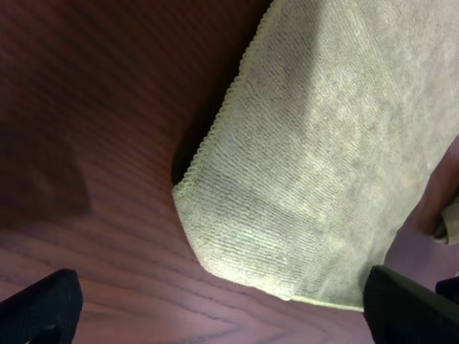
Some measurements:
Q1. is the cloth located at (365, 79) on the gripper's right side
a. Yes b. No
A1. a.

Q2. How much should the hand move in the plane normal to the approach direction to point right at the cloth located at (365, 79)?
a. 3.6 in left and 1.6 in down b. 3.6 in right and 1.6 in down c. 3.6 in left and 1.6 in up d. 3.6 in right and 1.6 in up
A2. d.

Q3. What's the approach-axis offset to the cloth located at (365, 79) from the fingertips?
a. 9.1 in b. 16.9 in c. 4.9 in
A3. c.

